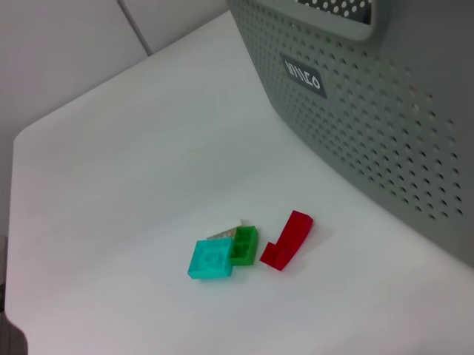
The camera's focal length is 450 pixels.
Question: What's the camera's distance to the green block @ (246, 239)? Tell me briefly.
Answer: In camera coordinates, the green block @ (246, 239) has a depth of 35.1 centimeters.

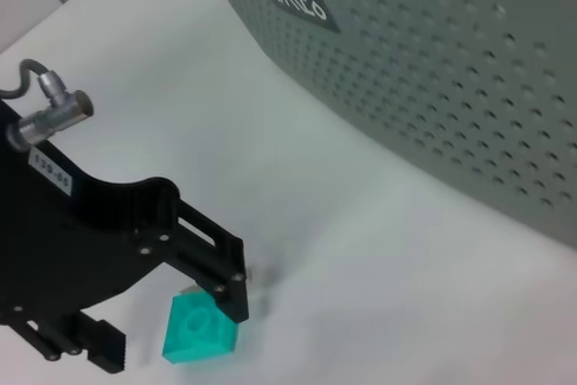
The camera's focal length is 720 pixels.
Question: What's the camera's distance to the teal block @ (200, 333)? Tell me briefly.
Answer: In camera coordinates, the teal block @ (200, 333) has a depth of 32.3 centimeters.

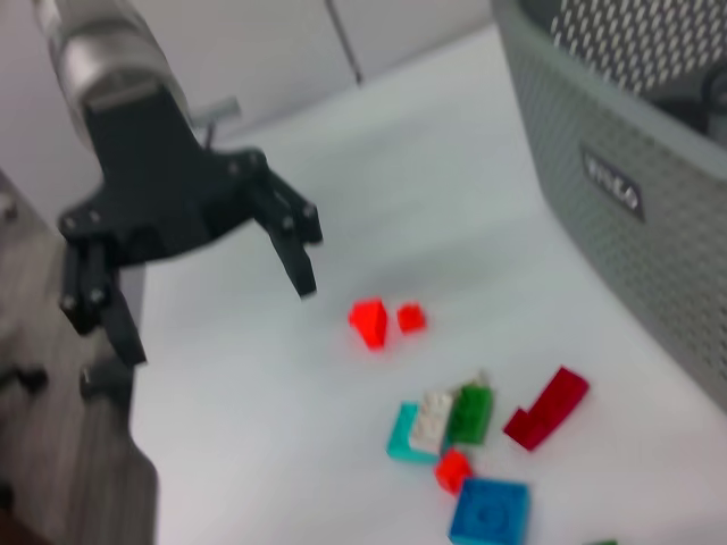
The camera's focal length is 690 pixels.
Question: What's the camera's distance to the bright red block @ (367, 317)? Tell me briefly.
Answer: In camera coordinates, the bright red block @ (367, 317) has a depth of 43.5 centimeters.

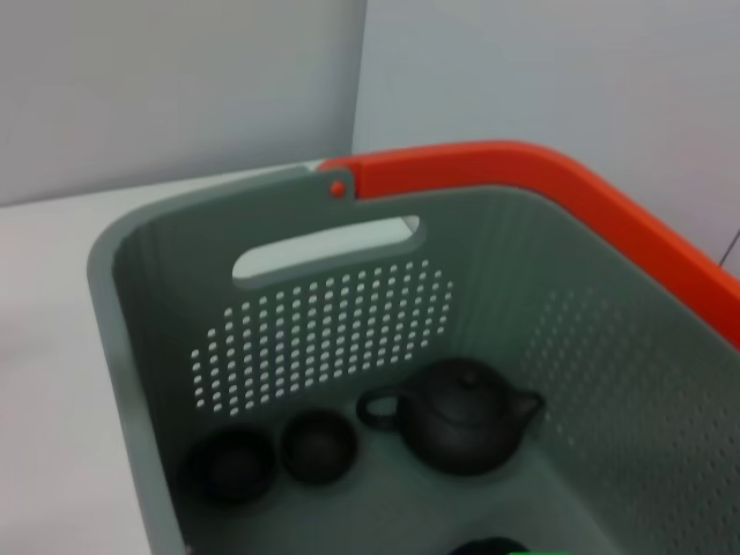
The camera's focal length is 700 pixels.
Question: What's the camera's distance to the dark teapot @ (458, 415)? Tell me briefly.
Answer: In camera coordinates, the dark teapot @ (458, 415) has a depth of 42.5 centimeters.

